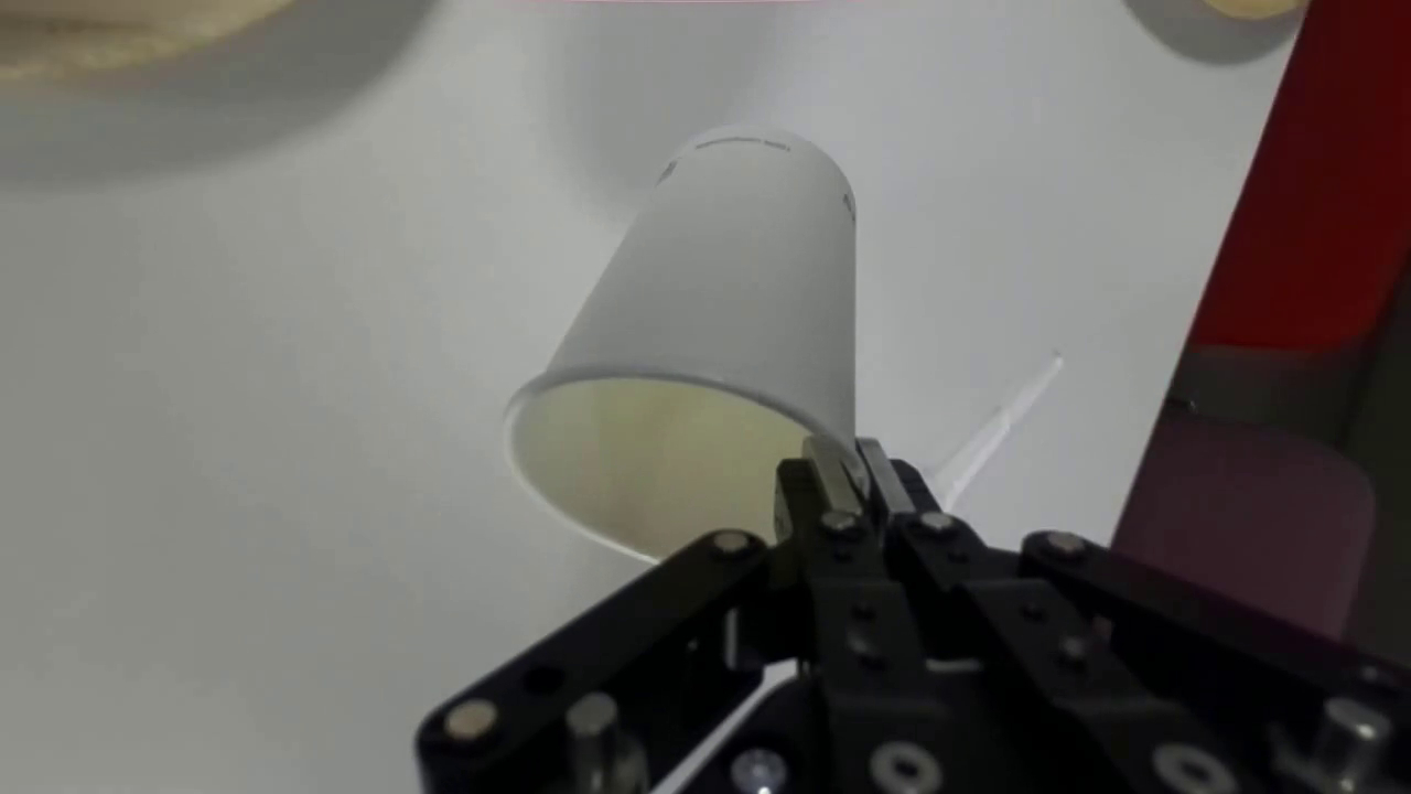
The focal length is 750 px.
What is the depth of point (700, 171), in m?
0.200
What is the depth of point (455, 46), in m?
0.240
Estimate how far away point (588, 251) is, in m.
0.265
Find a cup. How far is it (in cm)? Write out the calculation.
Pixel: (658, 464)
Opposite edges: (616, 548), (852, 191)
Size in pixels = √((852 - 616)² + (548 - 191)²) = 428 px
Physical size ≈ 12.1 cm
Depth = focal length × physical size / size in pixels = 750 × 12.1 / 428 = 21.2 cm
